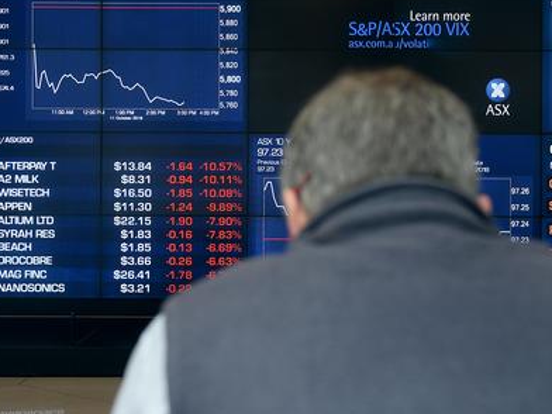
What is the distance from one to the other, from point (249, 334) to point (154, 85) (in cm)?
557

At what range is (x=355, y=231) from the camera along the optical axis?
1.12 m

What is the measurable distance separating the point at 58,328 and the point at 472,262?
5721 mm

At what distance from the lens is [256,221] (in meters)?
6.52

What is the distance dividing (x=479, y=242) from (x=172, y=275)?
5.48 m

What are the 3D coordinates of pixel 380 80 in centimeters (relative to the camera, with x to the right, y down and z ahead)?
(11, -13, 121)

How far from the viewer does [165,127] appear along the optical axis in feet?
21.4

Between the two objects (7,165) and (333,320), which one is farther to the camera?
(7,165)

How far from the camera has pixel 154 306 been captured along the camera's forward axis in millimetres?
6541

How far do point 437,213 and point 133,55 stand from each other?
5.52 m

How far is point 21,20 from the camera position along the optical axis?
6494 mm

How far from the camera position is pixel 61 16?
648cm

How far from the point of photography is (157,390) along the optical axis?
3.44 feet

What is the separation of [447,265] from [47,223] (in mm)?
5579

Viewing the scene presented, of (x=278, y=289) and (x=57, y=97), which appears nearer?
(x=278, y=289)

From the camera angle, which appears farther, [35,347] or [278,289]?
[35,347]

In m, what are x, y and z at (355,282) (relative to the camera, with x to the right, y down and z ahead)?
(0.07, 0.07, 1.05)

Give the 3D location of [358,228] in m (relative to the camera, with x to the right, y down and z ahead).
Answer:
(0.08, 0.02, 1.12)

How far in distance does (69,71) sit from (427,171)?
5.51 m

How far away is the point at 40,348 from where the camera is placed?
6.75m

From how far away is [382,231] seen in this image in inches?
43.9
